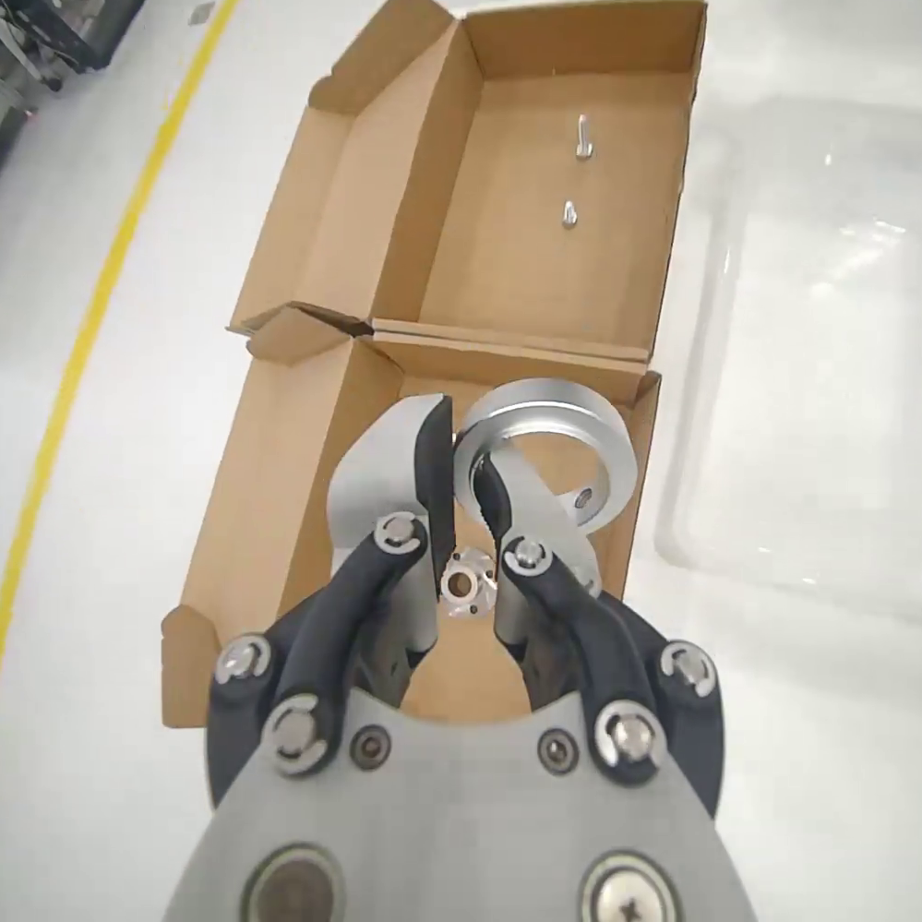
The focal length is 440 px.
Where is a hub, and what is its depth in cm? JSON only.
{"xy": [462, 588], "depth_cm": 34.4}
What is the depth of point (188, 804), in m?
1.098
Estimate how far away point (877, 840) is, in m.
0.250
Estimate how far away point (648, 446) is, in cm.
27.9
